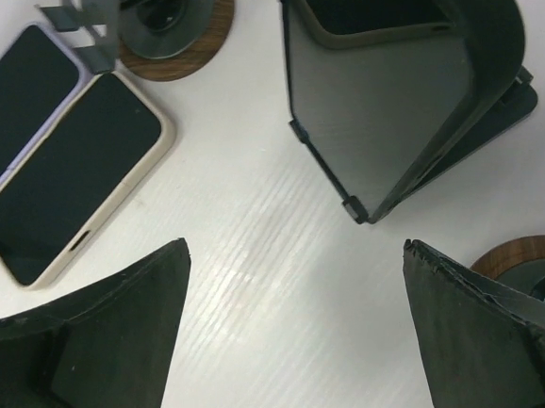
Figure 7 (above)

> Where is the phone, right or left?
Left.
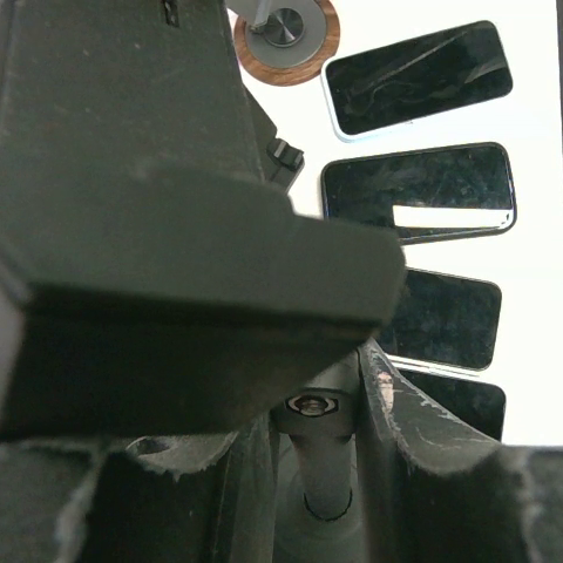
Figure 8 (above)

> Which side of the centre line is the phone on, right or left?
Right.
